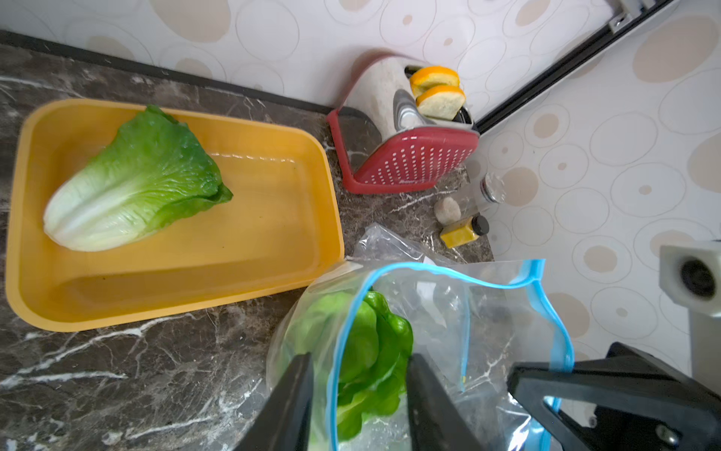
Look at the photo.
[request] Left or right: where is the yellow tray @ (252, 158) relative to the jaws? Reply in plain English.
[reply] With the gripper as reference, the yellow tray @ (252, 158) sits to the left.
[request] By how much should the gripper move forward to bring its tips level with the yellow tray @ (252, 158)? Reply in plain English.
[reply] Along the tool axis, the yellow tray @ (252, 158) sits beyond the tool tip by 38.6 centimeters.
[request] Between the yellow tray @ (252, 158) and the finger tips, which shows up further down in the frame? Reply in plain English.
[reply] The finger tips are further down in the frame.
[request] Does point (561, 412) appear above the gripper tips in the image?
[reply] No.
